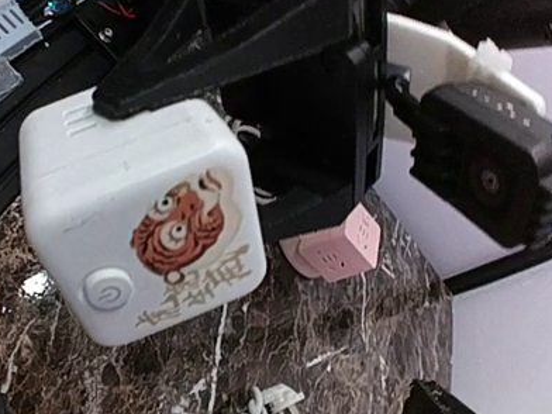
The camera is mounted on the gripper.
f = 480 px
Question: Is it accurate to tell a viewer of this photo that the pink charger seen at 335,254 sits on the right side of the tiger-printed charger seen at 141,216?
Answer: Yes

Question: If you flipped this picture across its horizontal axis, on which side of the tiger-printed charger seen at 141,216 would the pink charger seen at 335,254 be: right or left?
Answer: Right

